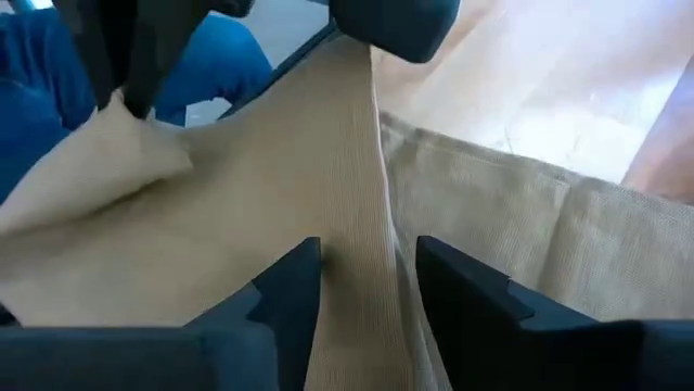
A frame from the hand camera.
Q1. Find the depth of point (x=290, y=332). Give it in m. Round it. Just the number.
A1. 0.07

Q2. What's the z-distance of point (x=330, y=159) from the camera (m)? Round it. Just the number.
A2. 0.14

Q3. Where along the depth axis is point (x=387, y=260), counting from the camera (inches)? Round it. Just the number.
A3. 5

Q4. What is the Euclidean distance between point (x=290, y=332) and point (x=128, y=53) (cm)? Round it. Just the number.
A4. 12

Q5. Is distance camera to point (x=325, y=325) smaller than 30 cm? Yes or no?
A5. yes

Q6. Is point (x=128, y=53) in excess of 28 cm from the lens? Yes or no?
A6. no

